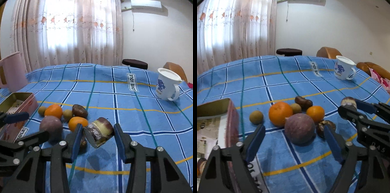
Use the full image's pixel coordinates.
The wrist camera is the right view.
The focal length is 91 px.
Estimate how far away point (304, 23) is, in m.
1.69
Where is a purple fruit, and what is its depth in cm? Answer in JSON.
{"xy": [299, 128], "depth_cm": 12.3}
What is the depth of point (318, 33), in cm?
181.8
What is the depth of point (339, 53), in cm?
117.6
